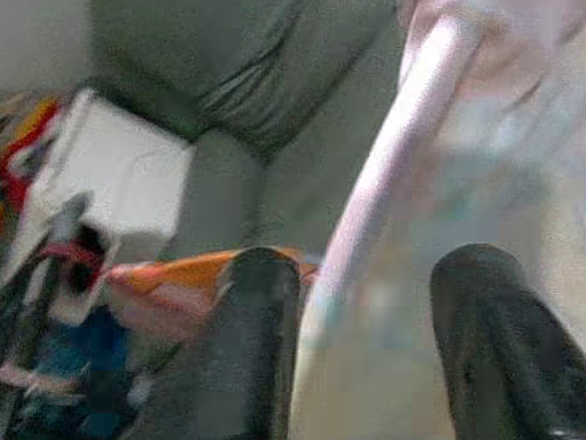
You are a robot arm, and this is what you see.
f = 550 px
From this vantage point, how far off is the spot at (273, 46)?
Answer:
108.1cm
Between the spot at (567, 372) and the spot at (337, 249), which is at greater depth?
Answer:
The spot at (337, 249)
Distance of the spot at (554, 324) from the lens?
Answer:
6.6cm
